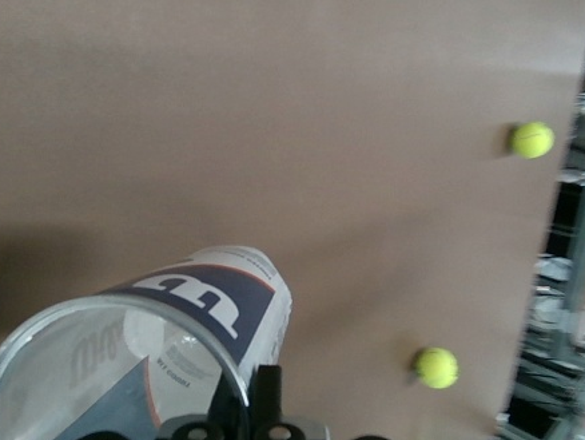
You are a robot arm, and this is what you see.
The distance from the camera to the spot at 67,194 is 14.7 inches.
The spot at 179,276 appears at a camera distance of 6.4 inches.
The camera is separated from the spot at 335,234 by 25.1 inches.
Of the two, the spot at 500,272 and the spot at 406,166, the one nearest the camera is the spot at 406,166.
Of the spot at 484,178 and the spot at 305,407, the shallower in depth is the spot at 305,407.
The straight-line distance between the spot at 305,407 and the spot at 500,272 is 25.5 inches.
Taking depth into account, the spot at 484,178 and the spot at 67,194 are 30.1 inches apart.
